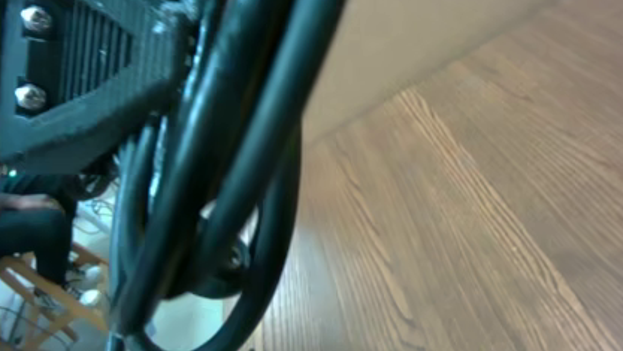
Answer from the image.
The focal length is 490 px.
From the camera, how far is the surface at (x=357, y=266) (metres)?
Answer:
I'd estimate 0.649 m.
Is the surface at (x=434, y=53) out past 0.5 m from the camera?
Answer:
Yes
Which is farther away in this picture, the surface at (x=526, y=169) or the surface at (x=511, y=102)?
Answer:
The surface at (x=511, y=102), I'd say.
Find the distance between the surface at (x=434, y=53) and the surface at (x=357, y=266). Report lengths in metres.
Answer:
It comes to 0.447 m.
How far back from the lens is the surface at (x=426, y=23) (metres)?
Answer:
0.855 m.
